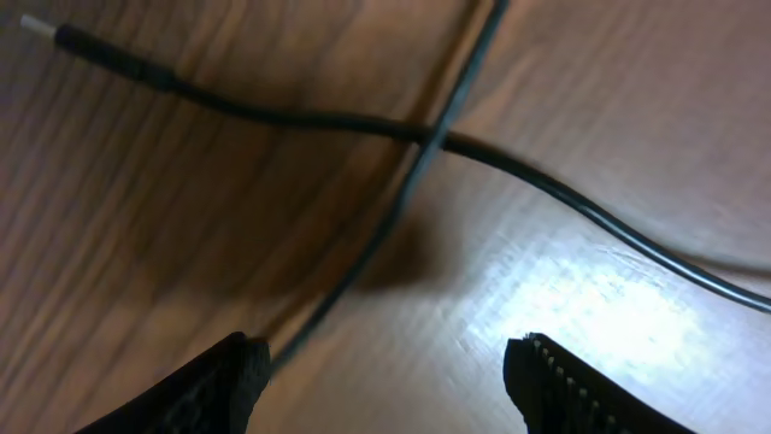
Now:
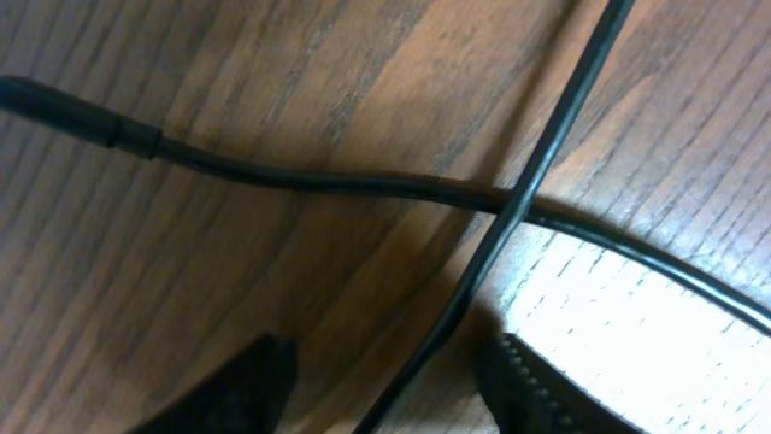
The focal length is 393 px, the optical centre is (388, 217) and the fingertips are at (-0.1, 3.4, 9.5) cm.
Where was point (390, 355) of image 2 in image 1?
[346, 254]
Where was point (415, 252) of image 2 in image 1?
[364, 175]
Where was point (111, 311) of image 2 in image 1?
[128, 219]
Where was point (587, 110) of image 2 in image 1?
[493, 70]
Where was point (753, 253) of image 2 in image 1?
[613, 182]
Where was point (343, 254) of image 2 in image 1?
[310, 178]
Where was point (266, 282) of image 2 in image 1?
[251, 198]
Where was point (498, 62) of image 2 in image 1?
[427, 33]
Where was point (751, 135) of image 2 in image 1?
[612, 90]
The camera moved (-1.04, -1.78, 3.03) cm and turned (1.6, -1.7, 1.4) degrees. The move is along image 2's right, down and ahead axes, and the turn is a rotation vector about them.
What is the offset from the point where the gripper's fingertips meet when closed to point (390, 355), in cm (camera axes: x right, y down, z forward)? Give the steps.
In image 1: (346, 254)
Lens distortion: small
With the camera's turn undone = (346, 254) rotated by (-1.6, 1.7, -1.4) degrees = (359, 266)
Parallax in y = 266 − 355 = -89 px
Pixels from centre = 266 − 217 = 49 px
Depth = (focal length × move down − pixels from centre × move ahead) ÷ parallax = (393 × (-1.78) − 49 × 3.03) ÷ (-89) = (-699.54 − 148.47) ÷ (-89) = -848.01 ÷ (-89) = 9.5 cm
Right of the camera = (x − centre x) × depth ÷ focal length = (390 − 388) × 9.5 ÷ 393 = 0.0 cm
Down from the camera = (y − centre y) × depth ÷ focal length = (355 − 217) × 9.5 ÷ 393 = 3.3 cm
Offset = (right, down, depth) − fingertips = (0.0, 3.3, 9.5) − (-0.1, 3.4, 9.5) = (0.1, -0.1, 0.0) cm
If I closed now, would that point be between the fingertips? yes
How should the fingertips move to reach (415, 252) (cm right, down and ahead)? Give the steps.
In image 1: (364, 175)
Lens distortion: small
With the camera's turn undone = (364, 175) rotated by (-1.6, 1.7, -1.4) degrees = (375, 187)
Parallax in y = 187 − 252 = -65 px
Pixels from centre = 187 − 217 = -30 px
Depth = (focal length × move down − pixels from centre × move ahead) ÷ parallax = (393 × (-1.78) − (-30) × 3.03) ÷ (-65) = (-699.54 − (-90.9)) ÷ (-65) = -608.64 ÷ (-65) = 9.4 cm
Right of the camera = (x − centre x) × depth ÷ focal length = (415 − 388) × 9.4 ÷ 393 = 0.6 cm
Down from the camera = (y − centre y) × depth ÷ focal length = (252 − 217) × 9.4 ÷ 393 = 0.8 cm
Offset = (right, down, depth) − fingertips = (0.6, 0.8, 9.4) − (-0.1, 3.4, 9.5) = (0.7, -2.6, -0.1) cm
If I closed now, would that point be between the fingertips? no
